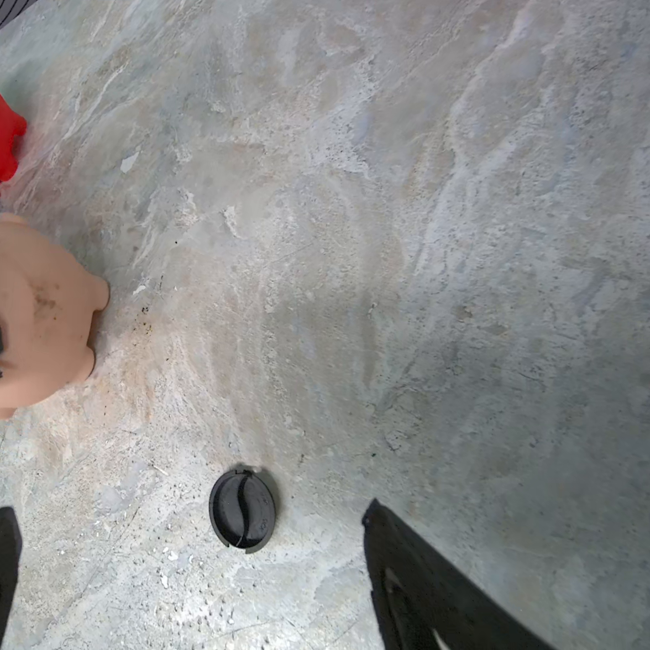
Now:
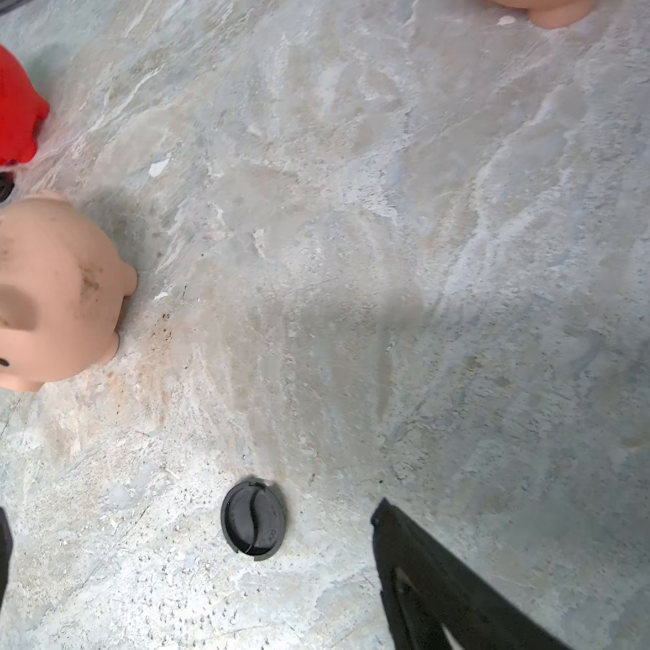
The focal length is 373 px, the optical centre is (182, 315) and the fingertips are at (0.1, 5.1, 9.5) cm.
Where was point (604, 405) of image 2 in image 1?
[617, 340]
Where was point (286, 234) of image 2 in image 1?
[256, 207]
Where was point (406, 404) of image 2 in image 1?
[394, 367]
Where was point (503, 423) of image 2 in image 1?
[502, 375]
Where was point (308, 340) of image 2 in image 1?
[287, 314]
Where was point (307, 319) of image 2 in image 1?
[284, 291]
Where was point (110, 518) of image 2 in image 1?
[104, 522]
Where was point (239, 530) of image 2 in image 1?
[229, 522]
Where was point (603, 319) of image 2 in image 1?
[606, 244]
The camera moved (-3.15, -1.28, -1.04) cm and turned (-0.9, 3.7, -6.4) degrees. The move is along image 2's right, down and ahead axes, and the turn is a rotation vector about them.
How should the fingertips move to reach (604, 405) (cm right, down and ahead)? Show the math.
Match in image 1: (617, 340)
Lens distortion: small
Corrected for the turn = (617, 340) rotated by (0.9, -3.7, 6.4) degrees = (559, 376)
Parallax in x = 559 - 604 = -45 px
Pixels from centre = 559 - 182 = 377 px
Depth = (focal length · move right - pixels from centre · move ahead) / parallax = (373 · (-3.15) - 377 · (-1.04)) / (-45) = (-1174.95 - (-392.08)) / (-45) = -782.87 / (-45) = 17.4 cm
Right of the camera ≈ 19.8 cm
Down from the camera ≈ 3.9 cm
Offset = (right, down, depth) - fingertips = (19.8, 3.9, 17.4) - (0.1, 5.1, 9.5) = (19.7, -1.2, 7.9) cm
If I closed now, would that point be between the fingertips? no
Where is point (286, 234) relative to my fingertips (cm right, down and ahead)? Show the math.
Match in image 1: (256, 207)
Lens distortion: small
Corrected for the turn = (256, 207) rotated by (0.9, -3.7, 6.4) degrees = (243, 209)
Parallax in x = 243 - 286 = -43 px
Pixels from centre = 243 - 182 = 61 px
Depth = (focal length · move right - pixels from centre · move ahead) / parallax = (373 · (-3.15) - 61 · (-1.04)) / (-43) = (-1174.95 - (-63.44)) / (-43) = -1111.51 / (-43) = 25.8 cm
Right of the camera ≈ 7.2 cm
Down from the camera ≈ -5.2 cm
Offset = (right, down, depth) - fingertips = (7.2, -5.2, 25.8) - (0.1, 5.1, 9.5) = (7.1, -10.3, 16.3) cm
If I closed now, would that point be between the fingertips? no
